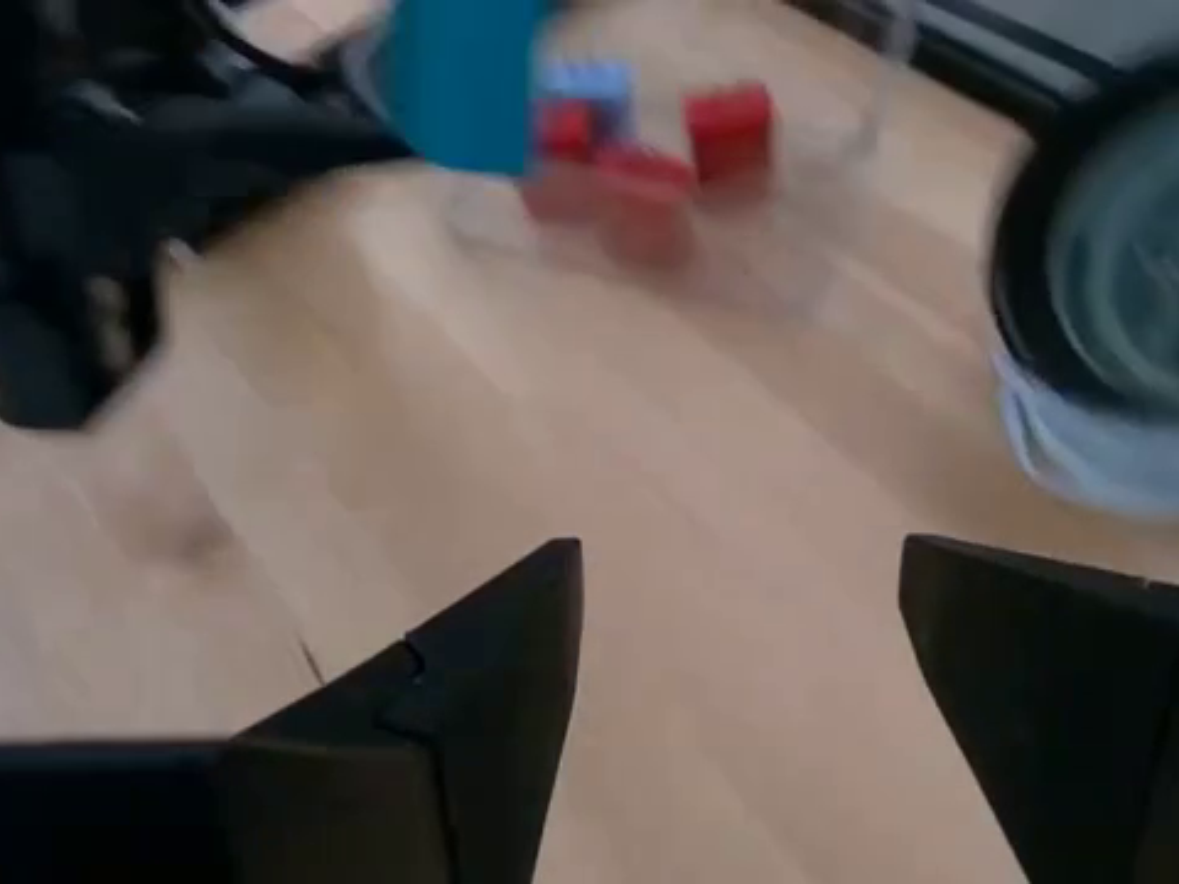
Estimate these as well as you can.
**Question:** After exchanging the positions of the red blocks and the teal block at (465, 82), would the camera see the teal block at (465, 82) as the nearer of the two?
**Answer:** no

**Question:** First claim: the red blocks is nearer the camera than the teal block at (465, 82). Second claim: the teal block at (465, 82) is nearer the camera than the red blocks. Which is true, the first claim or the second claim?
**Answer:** the second claim

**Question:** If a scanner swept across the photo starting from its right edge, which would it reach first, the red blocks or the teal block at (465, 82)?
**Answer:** the red blocks

